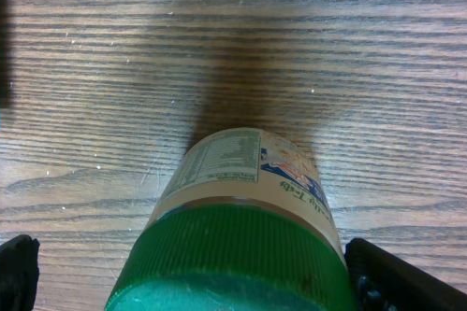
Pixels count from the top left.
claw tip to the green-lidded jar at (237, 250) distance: 3.0 cm.
